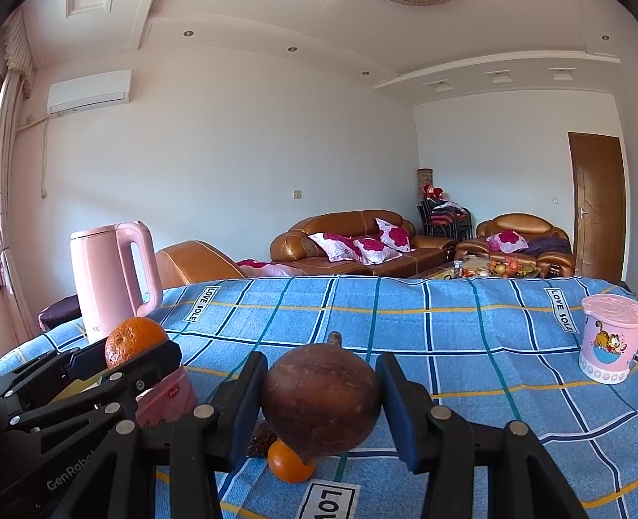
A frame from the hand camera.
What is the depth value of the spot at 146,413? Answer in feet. ~0.6 feet
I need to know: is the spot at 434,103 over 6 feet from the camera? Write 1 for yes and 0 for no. 1
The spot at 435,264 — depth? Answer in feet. ~9.6 feet
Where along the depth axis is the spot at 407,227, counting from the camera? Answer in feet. ~11.8 feet
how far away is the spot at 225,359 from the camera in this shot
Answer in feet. ~1.1 feet
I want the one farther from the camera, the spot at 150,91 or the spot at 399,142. The spot at 399,142
